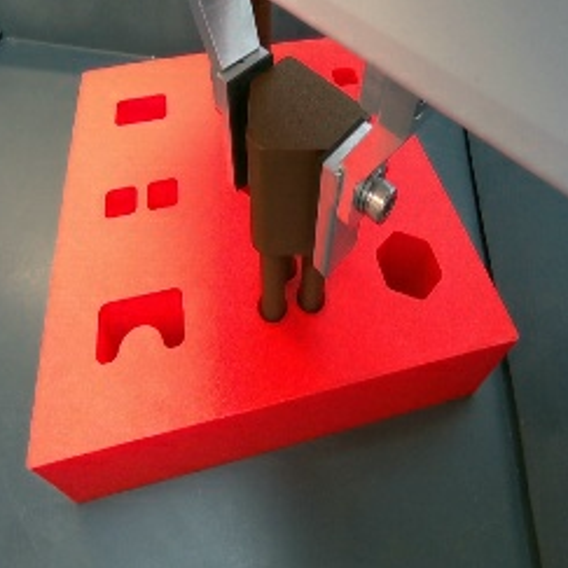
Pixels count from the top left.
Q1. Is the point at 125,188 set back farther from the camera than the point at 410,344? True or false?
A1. true

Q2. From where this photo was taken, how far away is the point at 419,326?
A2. The point at 419,326 has a depth from the camera of 17.7 cm.

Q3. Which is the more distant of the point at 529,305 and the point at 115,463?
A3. As for the point at 529,305 and the point at 115,463, the farther away is the point at 529,305.

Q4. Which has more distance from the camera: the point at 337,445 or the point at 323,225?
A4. Out of the point at 323,225 and the point at 337,445, the one further from the camera is the point at 337,445.

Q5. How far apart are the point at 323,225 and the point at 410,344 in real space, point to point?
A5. A straight line from the point at 323,225 to the point at 410,344 would be 7.3 cm long.

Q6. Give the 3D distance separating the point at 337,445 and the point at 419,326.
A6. The point at 337,445 and the point at 419,326 sit about 6.5 cm from each other.

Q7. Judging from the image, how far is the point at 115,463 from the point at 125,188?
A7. The distance separating the point at 115,463 and the point at 125,188 is roughly 11.7 cm.

